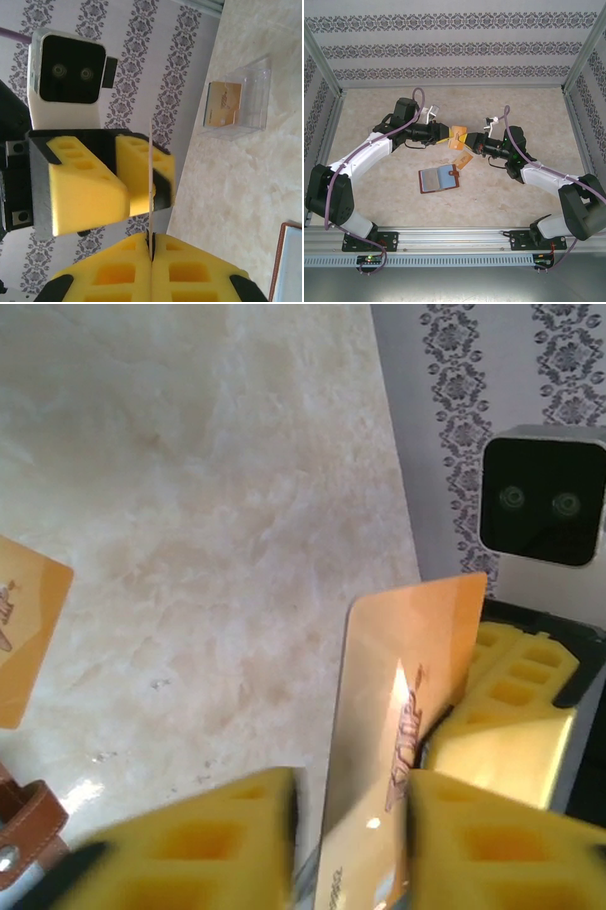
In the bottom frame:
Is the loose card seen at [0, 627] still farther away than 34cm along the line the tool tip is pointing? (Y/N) N.
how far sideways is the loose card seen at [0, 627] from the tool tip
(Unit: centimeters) 16.7cm left.
